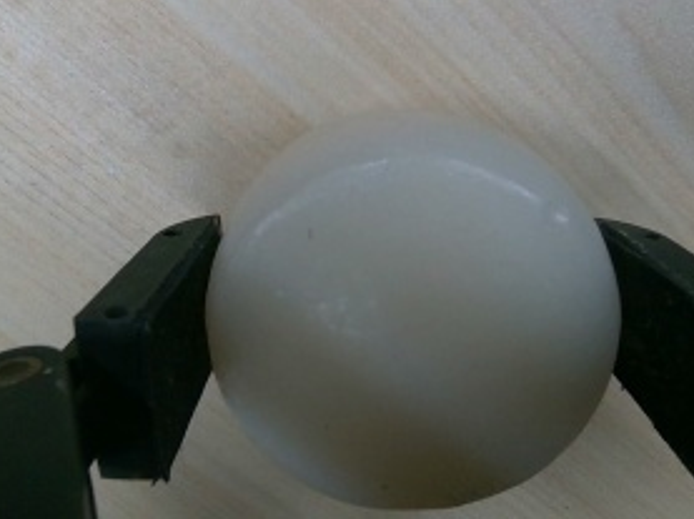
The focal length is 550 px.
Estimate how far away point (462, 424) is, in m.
0.080
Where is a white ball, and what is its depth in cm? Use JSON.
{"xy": [414, 307], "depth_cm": 7.6}
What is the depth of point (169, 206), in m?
0.115
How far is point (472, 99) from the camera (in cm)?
10.7
